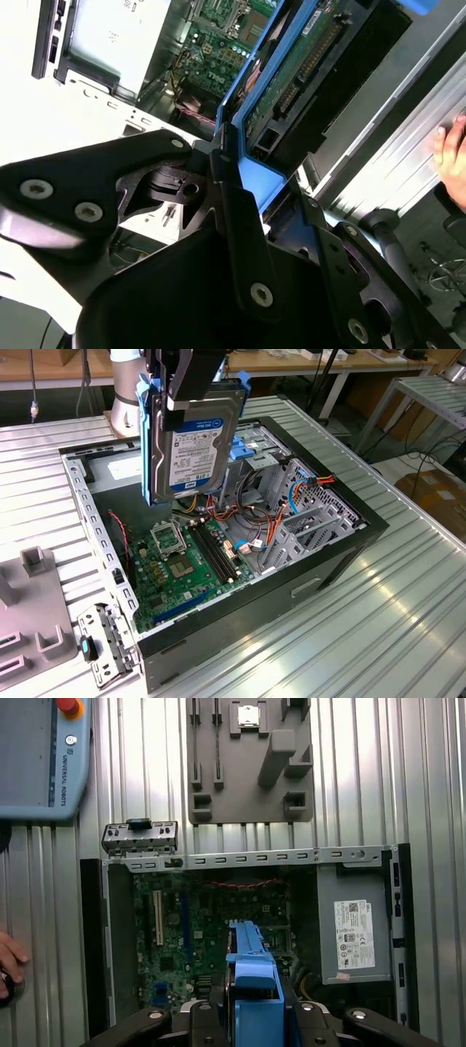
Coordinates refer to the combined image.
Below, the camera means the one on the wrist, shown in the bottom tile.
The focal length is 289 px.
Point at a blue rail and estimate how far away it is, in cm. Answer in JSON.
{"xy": [253, 967], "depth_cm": 12.8}
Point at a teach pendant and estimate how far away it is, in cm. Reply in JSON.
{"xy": [40, 757], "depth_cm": 44.6}
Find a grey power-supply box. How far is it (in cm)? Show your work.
Pixel: (353, 927)
Edges: (351, 875), (357, 981)
Size in the image = sqrt((357 - 351)^2 + (981 - 875)^2) = 106 px
Actual size ≈ 12.1 cm
Depth = focal length * actual size / size in the image = 289 * 12.1 / 106 = 33.0 cm
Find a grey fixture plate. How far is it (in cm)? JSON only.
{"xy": [251, 764], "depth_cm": 47.6}
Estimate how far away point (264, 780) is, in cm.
45.5
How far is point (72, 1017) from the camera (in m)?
0.476
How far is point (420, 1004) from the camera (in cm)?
48.8
